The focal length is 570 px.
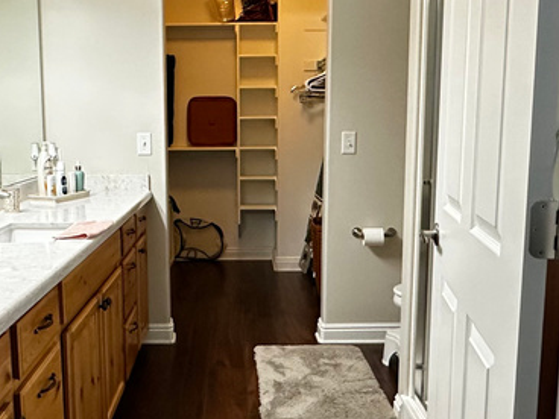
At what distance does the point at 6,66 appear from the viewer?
8.23 ft

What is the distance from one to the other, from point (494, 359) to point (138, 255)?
6.82ft

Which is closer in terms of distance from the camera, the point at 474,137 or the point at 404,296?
the point at 474,137

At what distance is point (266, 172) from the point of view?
5051mm

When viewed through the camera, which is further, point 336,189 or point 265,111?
point 265,111

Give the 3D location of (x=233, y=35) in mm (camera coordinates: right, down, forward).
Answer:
(-419, -1465, 4755)

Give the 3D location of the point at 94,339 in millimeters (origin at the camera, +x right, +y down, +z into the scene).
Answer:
(-657, 455, 1943)

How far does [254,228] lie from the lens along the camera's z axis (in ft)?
16.9

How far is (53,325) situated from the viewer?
4.92 ft

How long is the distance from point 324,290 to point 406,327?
0.88 metres

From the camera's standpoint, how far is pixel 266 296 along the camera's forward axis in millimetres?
4081

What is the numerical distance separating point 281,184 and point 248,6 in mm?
1491

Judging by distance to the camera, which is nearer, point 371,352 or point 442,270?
point 442,270

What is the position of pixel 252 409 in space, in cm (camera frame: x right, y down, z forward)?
(-13, 86, 247)

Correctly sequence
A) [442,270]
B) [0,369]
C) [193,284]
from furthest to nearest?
[193,284], [442,270], [0,369]

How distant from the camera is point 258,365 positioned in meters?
2.90

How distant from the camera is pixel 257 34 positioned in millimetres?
4781

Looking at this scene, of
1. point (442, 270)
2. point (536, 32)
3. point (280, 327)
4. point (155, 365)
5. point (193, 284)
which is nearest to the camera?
point (536, 32)

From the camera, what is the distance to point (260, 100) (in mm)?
4901

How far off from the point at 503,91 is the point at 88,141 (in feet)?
8.15

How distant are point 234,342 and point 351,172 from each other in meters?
1.16

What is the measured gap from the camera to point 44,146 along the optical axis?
2.75 m

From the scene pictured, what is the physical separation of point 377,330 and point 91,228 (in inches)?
71.2
